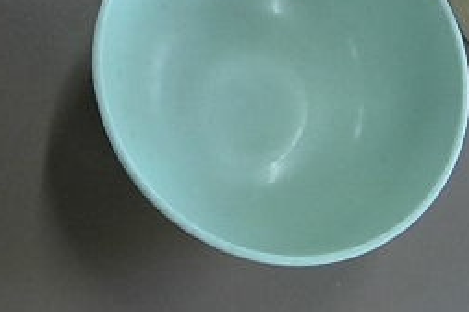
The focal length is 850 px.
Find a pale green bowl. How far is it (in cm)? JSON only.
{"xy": [281, 71], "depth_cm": 33.7}
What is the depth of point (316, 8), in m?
0.331
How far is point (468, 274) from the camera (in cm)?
34.6
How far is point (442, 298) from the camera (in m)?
0.342
